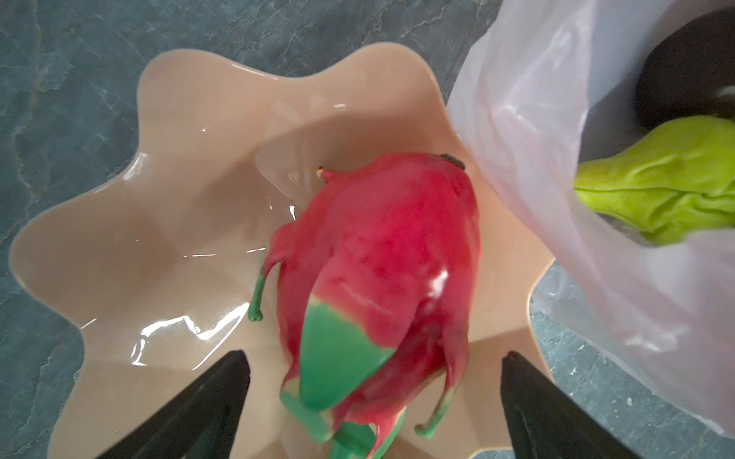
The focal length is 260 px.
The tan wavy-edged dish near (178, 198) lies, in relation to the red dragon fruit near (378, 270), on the left side of it in the image.
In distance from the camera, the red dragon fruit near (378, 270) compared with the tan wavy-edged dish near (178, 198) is closer.
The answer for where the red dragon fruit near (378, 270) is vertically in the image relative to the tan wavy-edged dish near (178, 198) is down.
